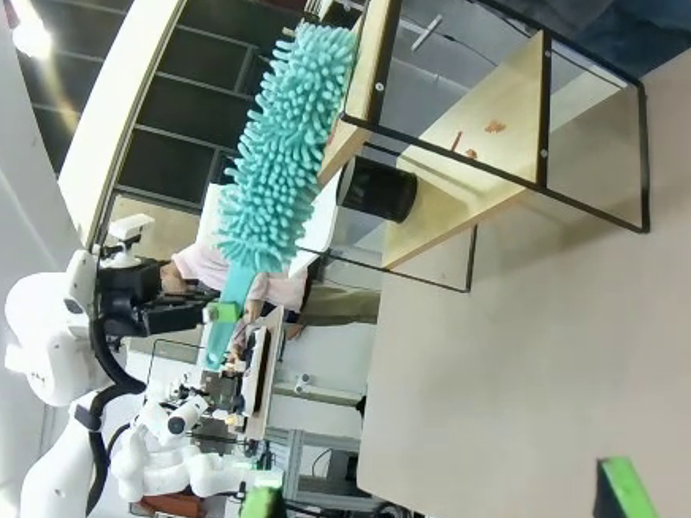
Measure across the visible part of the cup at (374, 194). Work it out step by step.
Actual span ≈ 7.7 cm
Edges: (369, 214), (384, 164)
Span in the image = √((384 − 369)² + (214 − 164)²) = 52 px
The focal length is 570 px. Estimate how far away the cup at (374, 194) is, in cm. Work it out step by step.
Depth = focal length × actual span ÷ span in the image = 570 × 7.7 ÷ 52 = 84.4 cm
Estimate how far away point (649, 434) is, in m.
0.539
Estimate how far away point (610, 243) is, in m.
0.653
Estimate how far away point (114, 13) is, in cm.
485.6
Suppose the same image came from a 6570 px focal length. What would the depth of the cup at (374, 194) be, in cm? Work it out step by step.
Depth = focal length × actual span ÷ span in the image = 6570 × 7.7 ÷ 52 = 972.9 cm
